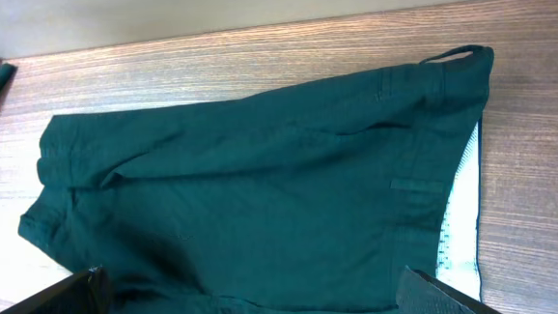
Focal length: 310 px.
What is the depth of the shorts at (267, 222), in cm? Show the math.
Real size: about 50.2 cm
Edge pixels: (53, 259), (478, 186)
Size in the image = sqrt((478 - 53)^2 + (259 - 186)^2) = 431 px
Depth = focal length * real size / size in the image = 310 * 50.2 / 431 = 36.1 cm
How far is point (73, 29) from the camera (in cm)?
43.6
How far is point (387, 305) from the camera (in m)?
0.283
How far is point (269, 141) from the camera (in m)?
0.329
